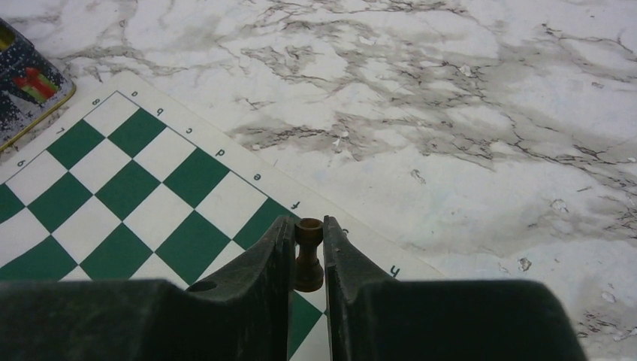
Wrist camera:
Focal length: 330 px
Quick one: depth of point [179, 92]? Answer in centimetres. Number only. 27.9
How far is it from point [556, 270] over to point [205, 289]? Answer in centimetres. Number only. 19.3
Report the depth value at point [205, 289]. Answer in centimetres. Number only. 7.0
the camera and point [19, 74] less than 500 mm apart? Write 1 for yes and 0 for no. 1
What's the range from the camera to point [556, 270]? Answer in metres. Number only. 0.180
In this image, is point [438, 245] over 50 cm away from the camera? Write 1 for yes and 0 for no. 0
